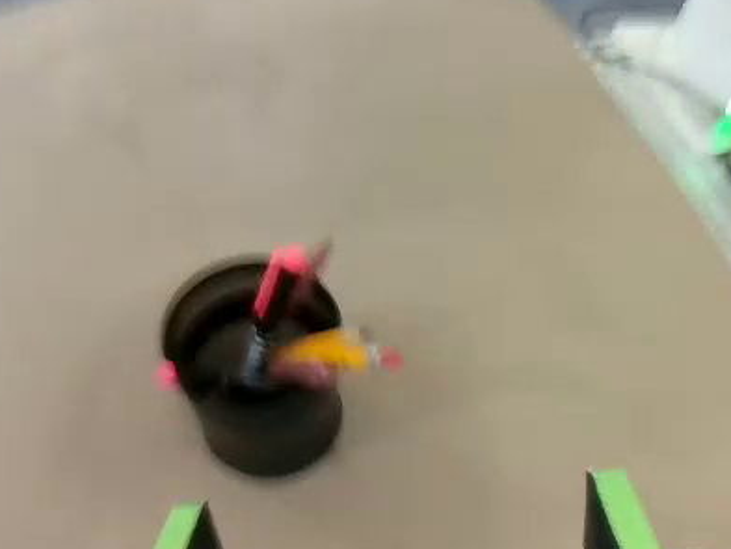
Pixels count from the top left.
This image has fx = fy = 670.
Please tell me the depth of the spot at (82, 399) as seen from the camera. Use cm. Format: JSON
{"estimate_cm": 38.9}
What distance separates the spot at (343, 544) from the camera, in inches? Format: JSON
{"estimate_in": 13.6}
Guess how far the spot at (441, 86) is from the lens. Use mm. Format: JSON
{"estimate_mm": 555}
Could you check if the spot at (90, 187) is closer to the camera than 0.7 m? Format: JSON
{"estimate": true}
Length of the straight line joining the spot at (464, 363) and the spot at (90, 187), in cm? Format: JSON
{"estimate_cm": 30.7}
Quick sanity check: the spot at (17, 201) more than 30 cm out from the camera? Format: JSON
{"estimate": true}
